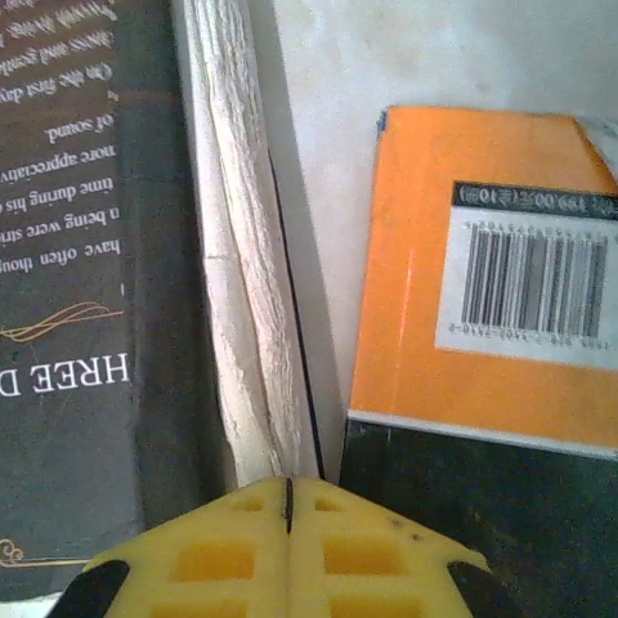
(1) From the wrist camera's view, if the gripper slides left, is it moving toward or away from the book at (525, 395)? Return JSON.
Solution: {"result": "away from"}
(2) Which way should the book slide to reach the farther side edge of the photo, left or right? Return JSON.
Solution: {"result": "left"}
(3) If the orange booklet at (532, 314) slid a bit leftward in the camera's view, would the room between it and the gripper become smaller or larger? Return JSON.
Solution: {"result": "smaller"}
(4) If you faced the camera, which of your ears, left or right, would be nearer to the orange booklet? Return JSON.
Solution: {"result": "left"}
